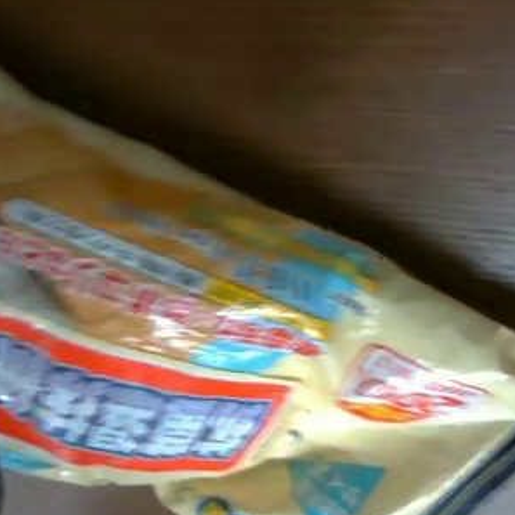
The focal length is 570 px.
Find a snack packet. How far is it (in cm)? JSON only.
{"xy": [32, 292], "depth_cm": 12.6}
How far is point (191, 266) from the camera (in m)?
0.13
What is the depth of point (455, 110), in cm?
13.7
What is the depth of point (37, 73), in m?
0.15
